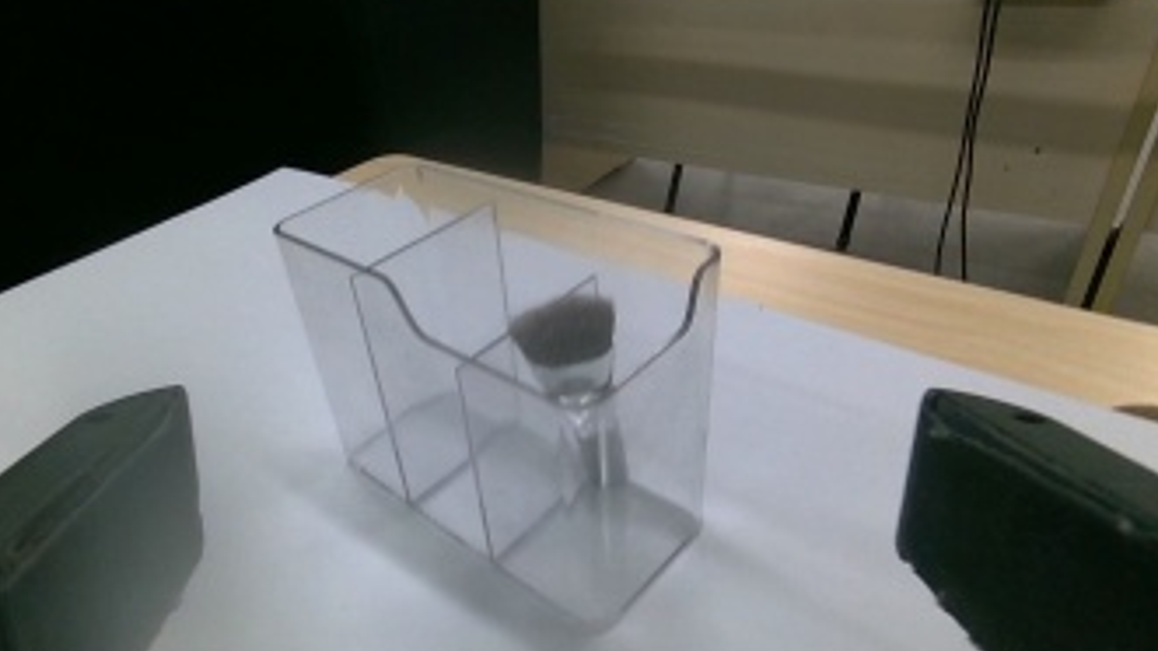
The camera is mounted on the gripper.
Operator: Width of the organizer at column 540, row 456 please. A rough figure will do.
Robot: 133 millimeters
Operator: farther from camera: the makeup brush at column 561, row 334 or the organizer at column 540, row 456?
Robot: The organizer
Operator: What is the distance between the organizer at column 540, row 456 and the makeup brush at column 561, row 334, measured point to point? A rough figure will do.
Robot: 50 millimeters
